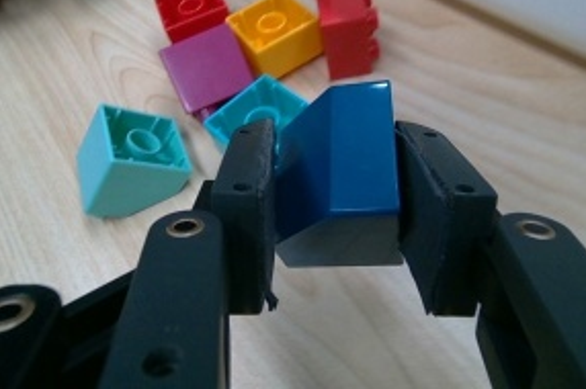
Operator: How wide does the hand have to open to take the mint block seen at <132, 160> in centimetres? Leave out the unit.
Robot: 4.4
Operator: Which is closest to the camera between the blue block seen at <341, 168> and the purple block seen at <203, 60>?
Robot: blue block
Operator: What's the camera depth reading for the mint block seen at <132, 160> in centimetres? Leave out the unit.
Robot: 15.5
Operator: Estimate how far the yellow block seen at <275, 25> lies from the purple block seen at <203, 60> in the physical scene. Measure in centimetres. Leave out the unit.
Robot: 3.9
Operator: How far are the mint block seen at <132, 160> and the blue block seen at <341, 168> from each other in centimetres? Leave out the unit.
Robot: 9.4
